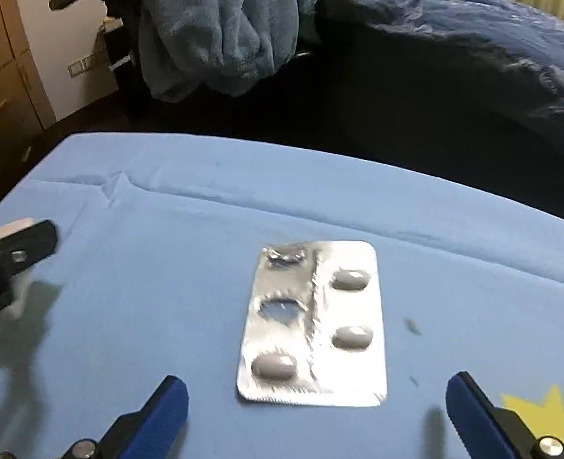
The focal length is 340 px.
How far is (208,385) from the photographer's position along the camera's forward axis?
12.0cm

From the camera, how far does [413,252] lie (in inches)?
6.18

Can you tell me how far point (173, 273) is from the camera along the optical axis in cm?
16.3

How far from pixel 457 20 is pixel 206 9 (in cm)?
37.5

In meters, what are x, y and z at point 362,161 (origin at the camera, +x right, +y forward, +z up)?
(0.051, 0.214, 0.046)

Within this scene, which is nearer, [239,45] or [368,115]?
[239,45]

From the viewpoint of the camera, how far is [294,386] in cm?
11.5

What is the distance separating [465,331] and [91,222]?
22.7 cm

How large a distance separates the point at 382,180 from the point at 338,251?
0.07m

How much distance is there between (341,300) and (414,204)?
0.258 ft

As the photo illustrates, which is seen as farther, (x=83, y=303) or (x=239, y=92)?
(x=239, y=92)

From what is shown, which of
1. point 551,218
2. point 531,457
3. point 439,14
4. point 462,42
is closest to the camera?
point 531,457

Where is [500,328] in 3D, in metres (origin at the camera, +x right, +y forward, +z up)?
(0.097, 0.123, -0.041)

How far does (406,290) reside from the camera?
5.60 inches

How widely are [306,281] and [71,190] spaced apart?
21.1 cm

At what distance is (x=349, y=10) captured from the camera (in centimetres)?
51.6

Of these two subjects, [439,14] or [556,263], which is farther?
[439,14]

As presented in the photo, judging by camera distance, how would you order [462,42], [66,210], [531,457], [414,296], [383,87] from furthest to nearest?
[383,87]
[462,42]
[66,210]
[414,296]
[531,457]

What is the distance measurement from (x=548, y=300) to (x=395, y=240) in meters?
0.09

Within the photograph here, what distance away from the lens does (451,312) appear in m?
0.13

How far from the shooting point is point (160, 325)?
0.14 meters

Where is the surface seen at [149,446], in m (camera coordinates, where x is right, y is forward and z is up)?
(-0.040, 0.077, -0.059)

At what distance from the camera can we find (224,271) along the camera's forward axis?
0.16 meters
